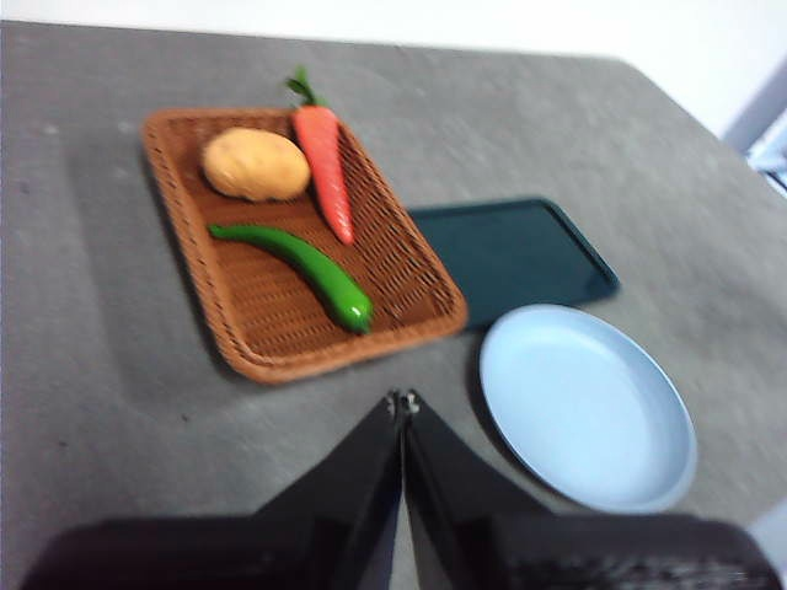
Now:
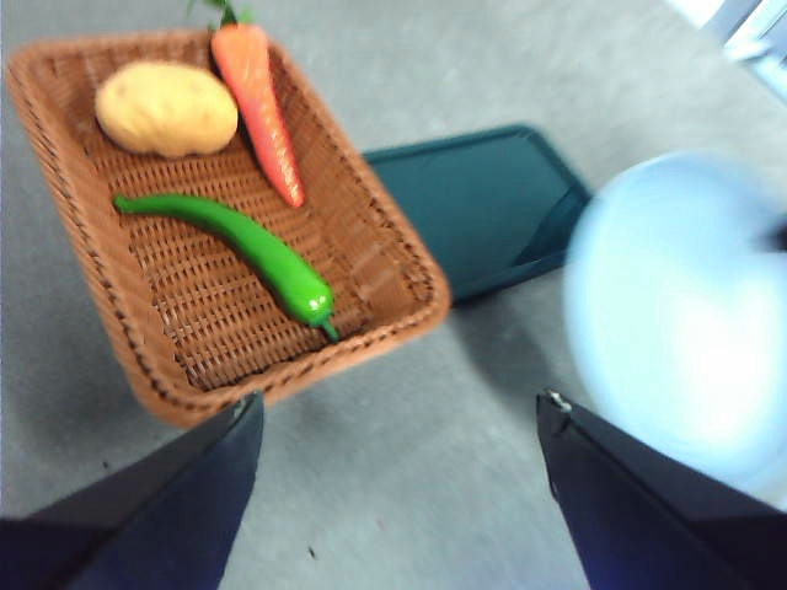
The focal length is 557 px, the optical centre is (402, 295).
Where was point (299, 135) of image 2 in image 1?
[355, 189]
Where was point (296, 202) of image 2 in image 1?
[348, 240]
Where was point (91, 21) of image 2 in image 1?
[200, 103]
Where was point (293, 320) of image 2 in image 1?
[338, 325]
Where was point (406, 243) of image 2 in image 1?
[434, 269]
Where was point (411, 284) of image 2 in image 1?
[435, 300]
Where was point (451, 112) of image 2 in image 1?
[480, 185]
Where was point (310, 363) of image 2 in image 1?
[351, 346]
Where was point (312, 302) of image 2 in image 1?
[355, 309]
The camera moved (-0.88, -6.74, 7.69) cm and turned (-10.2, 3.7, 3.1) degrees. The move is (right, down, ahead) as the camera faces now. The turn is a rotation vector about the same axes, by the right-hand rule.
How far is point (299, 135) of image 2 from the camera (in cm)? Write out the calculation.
Match in image 1: (355, 189)
Lens distortion: small
With the camera's turn undone = (355, 189) rotated by (10.2, -3.7, -3.1) degrees = (306, 84)
Shift in y = 84 - 135 = -51 px
Pixels from centre = 84 - 295 = -211 px
Depth = (focal length · move down - pixels from centre · move ahead) / shift = (557 · (-6.74) - (-211) · 7.69) / (-51) = (-3754.18 - (-1622.59)) / (-51) = -2131.59 / (-51) = 41.8 cm
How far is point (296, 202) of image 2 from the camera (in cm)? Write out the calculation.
Match in image 1: (348, 240)
Lens distortion: small
With the camera's turn undone = (348, 240) rotated by (10.2, -3.7, -3.1) degrees = (303, 140)
Shift in y = 140 - 202 = -62 px
Pixels from centre = 140 - 295 = -155 px
Depth = (focal length · move down - pixels from centre · move ahead) / shift = (557 · (-6.74) - (-155) · 7.69) / (-62) = (-3754.18 - (-1191.95)) / (-62) = -2562.23 / (-62) = 41.3 cm
